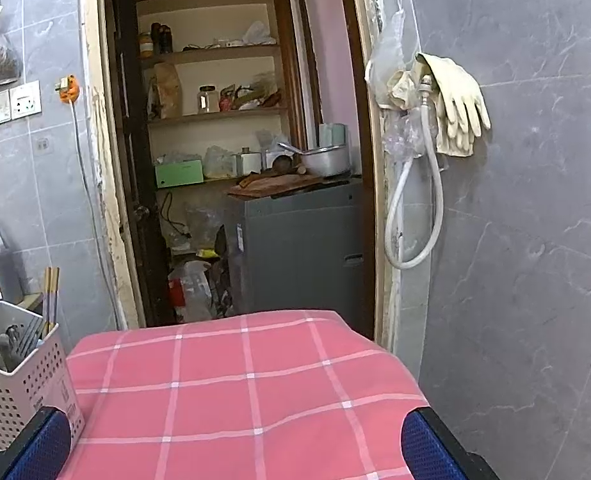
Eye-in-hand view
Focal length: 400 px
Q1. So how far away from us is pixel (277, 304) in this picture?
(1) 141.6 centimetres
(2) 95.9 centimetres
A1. 1

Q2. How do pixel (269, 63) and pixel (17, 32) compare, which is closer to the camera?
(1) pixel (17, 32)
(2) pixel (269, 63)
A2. 1

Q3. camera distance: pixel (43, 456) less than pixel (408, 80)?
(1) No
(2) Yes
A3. 2

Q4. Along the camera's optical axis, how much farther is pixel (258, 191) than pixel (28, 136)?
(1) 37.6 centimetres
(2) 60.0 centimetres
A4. 2

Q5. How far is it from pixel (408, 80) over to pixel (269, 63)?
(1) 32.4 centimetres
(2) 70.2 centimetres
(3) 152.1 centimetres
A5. 3

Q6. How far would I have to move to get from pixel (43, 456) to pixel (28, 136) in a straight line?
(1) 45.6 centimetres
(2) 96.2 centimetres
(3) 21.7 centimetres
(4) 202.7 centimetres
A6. 2

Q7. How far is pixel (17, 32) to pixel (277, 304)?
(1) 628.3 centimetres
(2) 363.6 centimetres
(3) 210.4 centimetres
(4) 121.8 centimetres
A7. 4

